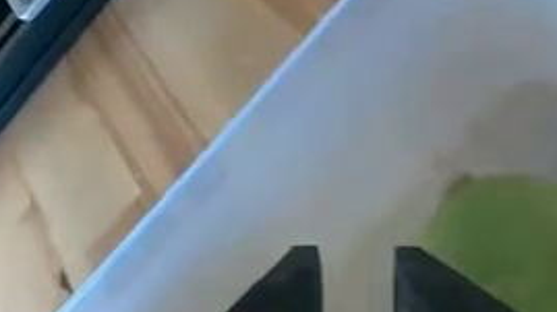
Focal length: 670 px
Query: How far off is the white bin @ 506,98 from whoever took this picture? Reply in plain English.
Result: The distance from the camera to the white bin @ 506,98 is 6.8 in.
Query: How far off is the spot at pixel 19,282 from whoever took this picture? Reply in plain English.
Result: The distance from the camera to the spot at pixel 19,282 is 10.5 in.
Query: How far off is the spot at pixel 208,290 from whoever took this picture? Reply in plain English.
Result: The distance from the camera to the spot at pixel 208,290 is 8.2 in.
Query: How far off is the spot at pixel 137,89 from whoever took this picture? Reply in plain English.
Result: The distance from the camera to the spot at pixel 137,89 is 10.3 in.
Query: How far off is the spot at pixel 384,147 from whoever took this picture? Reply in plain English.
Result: The distance from the camera to the spot at pixel 384,147 is 7.3 in.
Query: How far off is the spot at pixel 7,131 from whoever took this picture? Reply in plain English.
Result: The distance from the camera to the spot at pixel 7,131 is 12.0 in.
